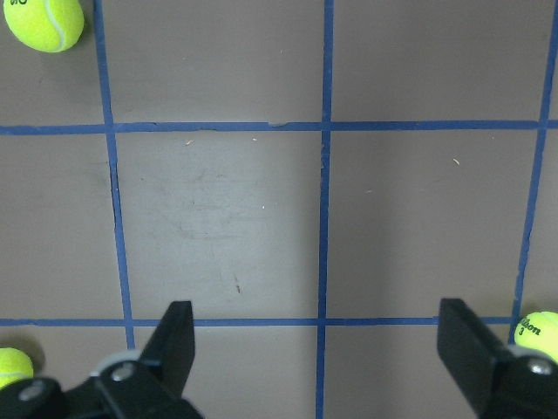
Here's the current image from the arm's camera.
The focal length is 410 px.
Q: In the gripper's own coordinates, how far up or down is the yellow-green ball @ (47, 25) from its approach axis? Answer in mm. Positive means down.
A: -159
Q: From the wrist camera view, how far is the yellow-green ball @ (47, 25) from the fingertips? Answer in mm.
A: 379
